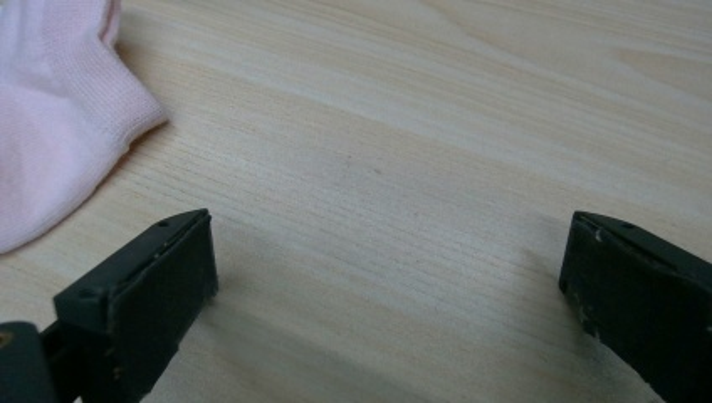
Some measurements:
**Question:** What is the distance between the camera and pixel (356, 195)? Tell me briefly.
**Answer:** 112mm, roughly.

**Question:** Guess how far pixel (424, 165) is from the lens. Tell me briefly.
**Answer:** 117mm from the camera.

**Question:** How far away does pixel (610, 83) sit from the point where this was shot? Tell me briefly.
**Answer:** Looks like 134mm.

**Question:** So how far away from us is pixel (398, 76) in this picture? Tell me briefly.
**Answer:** Around 134mm.

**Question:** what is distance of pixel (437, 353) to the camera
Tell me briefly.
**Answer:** 92mm from the camera.

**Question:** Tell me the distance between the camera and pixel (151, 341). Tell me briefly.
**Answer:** Estimated at 63mm.

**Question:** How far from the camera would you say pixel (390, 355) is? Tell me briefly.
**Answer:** Looks like 92mm.

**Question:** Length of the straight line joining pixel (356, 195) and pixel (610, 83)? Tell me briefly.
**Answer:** Looks like 105mm.

